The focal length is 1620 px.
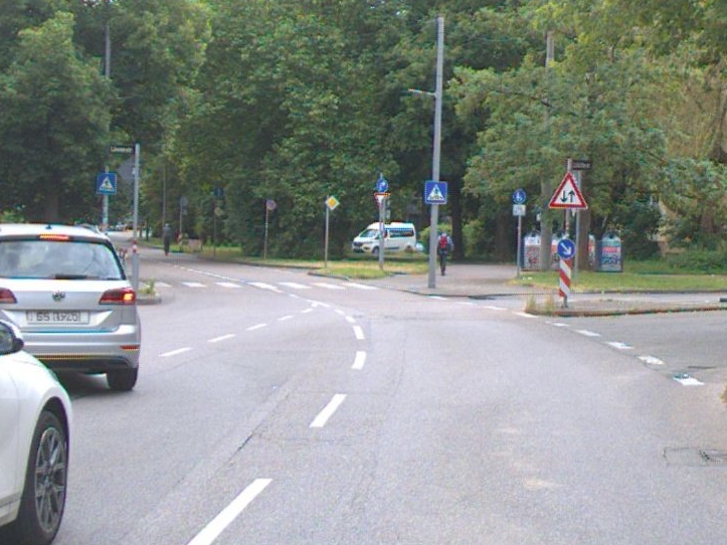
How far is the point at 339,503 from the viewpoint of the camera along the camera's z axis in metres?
9.66

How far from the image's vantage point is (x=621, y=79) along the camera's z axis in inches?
2037

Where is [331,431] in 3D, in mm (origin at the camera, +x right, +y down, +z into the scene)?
(-247, 1232, 13324)

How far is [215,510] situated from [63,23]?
132 feet

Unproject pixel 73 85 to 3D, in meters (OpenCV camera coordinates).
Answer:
(-8.29, -5.15, 48.25)

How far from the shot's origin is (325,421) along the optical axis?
13916 millimetres

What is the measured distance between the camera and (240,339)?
959 inches

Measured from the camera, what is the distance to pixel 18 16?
166 ft

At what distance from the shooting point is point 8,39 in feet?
165

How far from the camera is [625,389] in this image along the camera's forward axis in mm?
16871

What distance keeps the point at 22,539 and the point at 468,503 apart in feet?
9.21

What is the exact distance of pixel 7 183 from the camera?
56107mm

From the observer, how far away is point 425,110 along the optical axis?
3077 inches

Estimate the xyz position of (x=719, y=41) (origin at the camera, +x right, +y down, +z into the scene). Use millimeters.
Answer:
(5820, -3605, 26098)
